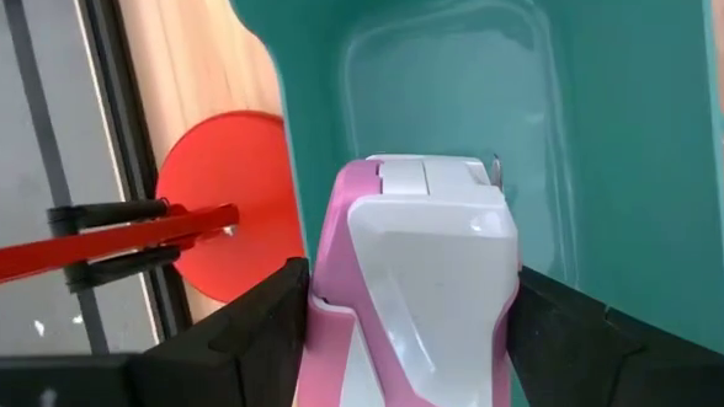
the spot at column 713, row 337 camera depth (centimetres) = 15.2
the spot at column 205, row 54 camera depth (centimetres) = 31.0
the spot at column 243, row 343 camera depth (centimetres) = 6.3
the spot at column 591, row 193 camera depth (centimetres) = 24.1
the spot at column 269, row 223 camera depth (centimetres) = 28.3
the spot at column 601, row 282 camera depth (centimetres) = 24.2
